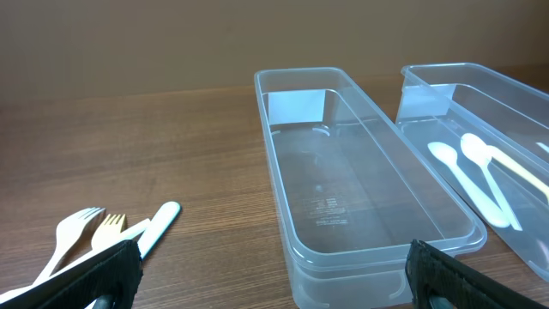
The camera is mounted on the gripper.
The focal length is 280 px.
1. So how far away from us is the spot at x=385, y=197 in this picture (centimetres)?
About 31.8 centimetres from the camera.
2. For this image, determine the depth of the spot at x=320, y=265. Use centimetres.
16.6 centimetres, roughly.
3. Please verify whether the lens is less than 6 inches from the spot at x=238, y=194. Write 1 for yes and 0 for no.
0
